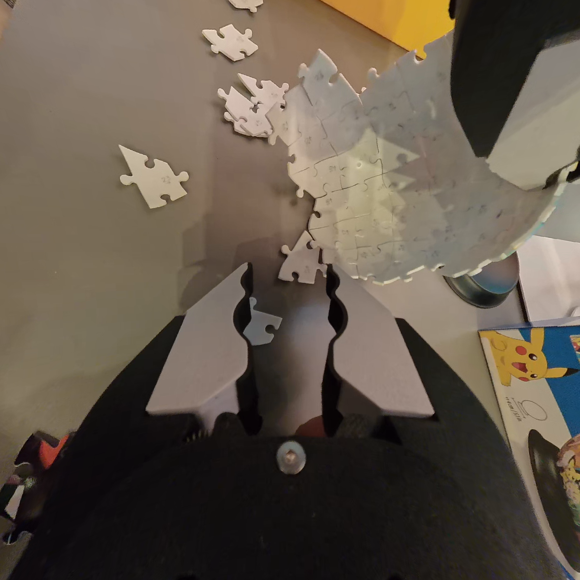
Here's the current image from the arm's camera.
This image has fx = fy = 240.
camera range to pixel (154,298) (mm) = 135
pixel (100,339) depth (mm) = 123
distance from camera to pixel (111,297) (mm) = 128
pixel (84,74) distance from lens (mm) = 149
pixel (239,273) camera distance (mm) = 120
pixel (537,169) distance from viewpoint (mm) = 83
camera-to-pixel (487,234) distance (mm) = 117
